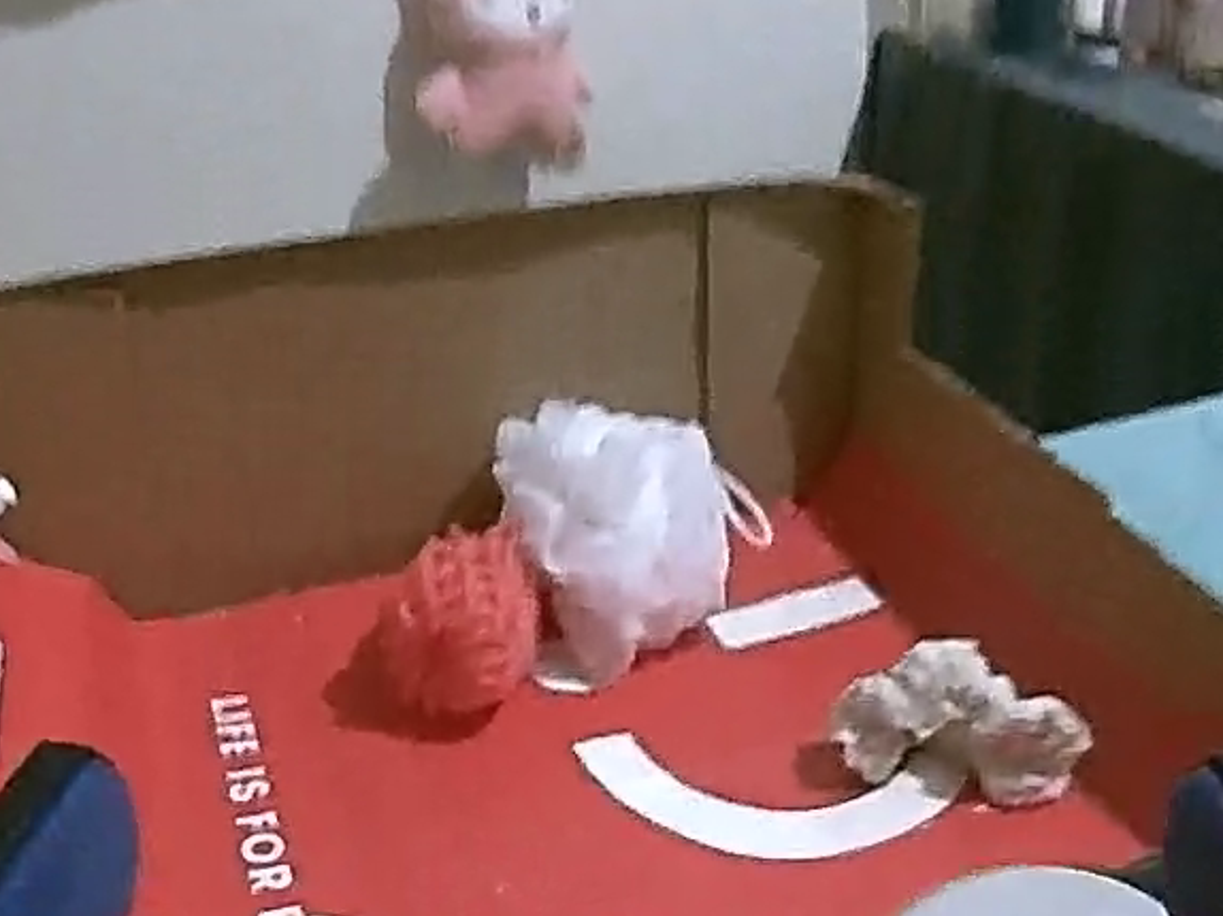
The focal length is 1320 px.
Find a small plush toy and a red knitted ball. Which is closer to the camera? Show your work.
Small plush toy: pixel (503, 86), depth: about 117.7 cm
Red knitted ball: pixel (467, 614), depth: about 38.9 cm
Comparison: 38.9 < 117.7
Answer: red knitted ball
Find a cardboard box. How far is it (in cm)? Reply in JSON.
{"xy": [231, 450], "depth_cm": 45.1}
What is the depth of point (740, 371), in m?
0.516
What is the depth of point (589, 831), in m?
0.371
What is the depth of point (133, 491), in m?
0.441
